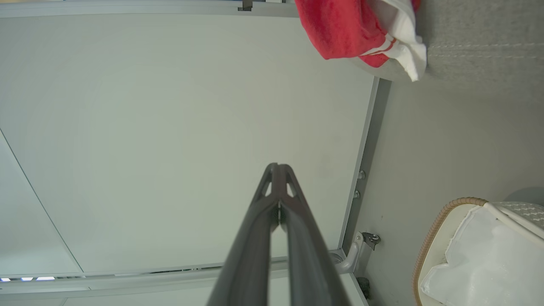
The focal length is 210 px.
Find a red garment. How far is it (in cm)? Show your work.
Location: (344, 31)
Edges: (307, 33), (386, 33)
Size in pixels = 386 - 307 = 79 px
Physical size: about 7.5 cm
Depth = focal length * physical size / size in pixels = 210 * 7.5 / 79 = 19.9 cm
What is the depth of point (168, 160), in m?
0.75
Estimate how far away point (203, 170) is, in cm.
78.1
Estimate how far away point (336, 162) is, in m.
0.83
